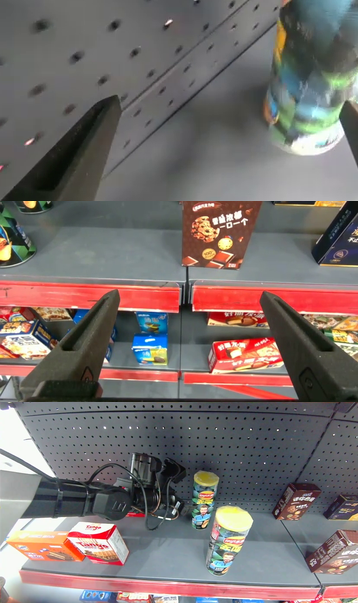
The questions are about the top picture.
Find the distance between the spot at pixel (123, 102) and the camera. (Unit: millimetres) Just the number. 183
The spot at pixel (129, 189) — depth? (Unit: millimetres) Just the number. 238
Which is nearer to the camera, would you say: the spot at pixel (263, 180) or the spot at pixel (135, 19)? spot at pixel (135, 19)
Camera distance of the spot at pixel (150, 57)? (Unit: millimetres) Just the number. 172
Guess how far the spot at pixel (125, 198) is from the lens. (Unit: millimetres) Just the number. 236
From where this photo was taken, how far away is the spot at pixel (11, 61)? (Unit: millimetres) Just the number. 120
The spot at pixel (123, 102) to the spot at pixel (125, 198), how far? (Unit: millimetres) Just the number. 96
